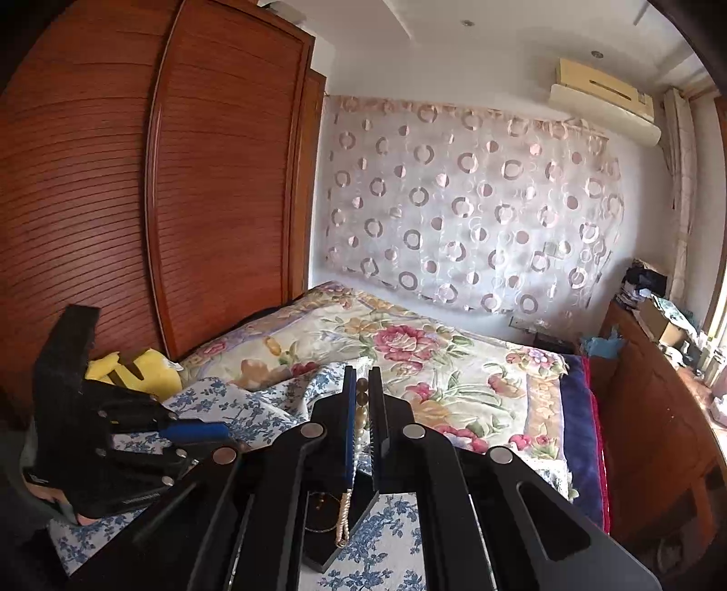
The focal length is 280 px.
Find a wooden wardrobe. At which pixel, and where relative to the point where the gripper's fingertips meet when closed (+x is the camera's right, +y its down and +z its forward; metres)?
(136, 205), offset (-0.713, -0.357, 0.497)

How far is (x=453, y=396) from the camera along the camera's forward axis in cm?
91.0

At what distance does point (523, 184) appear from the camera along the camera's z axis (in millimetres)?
1531

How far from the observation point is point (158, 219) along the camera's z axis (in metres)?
0.697

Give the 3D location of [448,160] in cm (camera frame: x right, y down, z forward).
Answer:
(60.4, -102.4, 170.3)

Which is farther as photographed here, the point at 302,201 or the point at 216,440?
the point at 302,201

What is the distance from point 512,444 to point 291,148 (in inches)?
58.36

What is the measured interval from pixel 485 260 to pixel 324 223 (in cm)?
134.1

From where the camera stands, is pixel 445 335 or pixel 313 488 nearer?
pixel 313 488

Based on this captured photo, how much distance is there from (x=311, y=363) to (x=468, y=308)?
142.7 centimetres

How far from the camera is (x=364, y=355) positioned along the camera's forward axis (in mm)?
1082

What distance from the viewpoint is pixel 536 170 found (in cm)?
144.9

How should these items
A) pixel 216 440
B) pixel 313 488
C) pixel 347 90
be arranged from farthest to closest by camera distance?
pixel 347 90, pixel 216 440, pixel 313 488

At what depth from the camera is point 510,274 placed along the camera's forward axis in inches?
70.48

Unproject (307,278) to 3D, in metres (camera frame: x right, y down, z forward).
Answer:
(-0.492, -0.252, 2.470)

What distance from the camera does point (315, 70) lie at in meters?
1.646

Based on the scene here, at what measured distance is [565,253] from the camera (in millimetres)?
1531

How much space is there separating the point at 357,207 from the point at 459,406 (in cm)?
173.5

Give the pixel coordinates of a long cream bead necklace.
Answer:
[344, 514]
